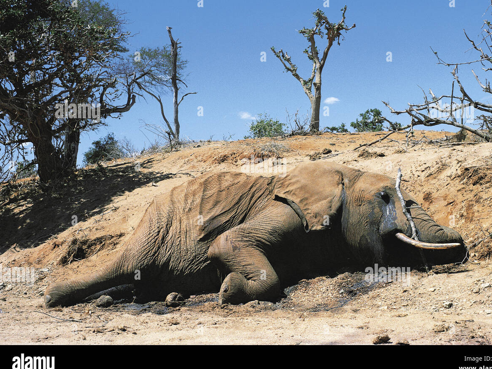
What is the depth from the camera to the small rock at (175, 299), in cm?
649.2
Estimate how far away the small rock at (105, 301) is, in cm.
661.3
